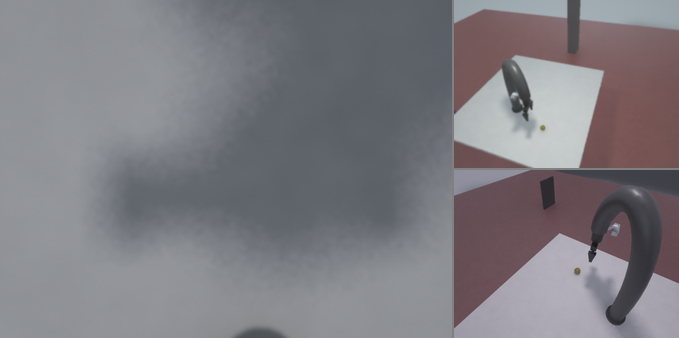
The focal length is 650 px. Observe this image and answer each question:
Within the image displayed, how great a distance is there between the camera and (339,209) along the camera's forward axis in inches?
13.34

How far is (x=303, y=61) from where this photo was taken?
0.333 meters

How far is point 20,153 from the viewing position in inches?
13.24

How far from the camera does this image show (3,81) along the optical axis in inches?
13.14

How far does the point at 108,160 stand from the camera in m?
0.337

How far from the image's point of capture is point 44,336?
13.52 inches

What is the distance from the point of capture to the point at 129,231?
33.9 cm
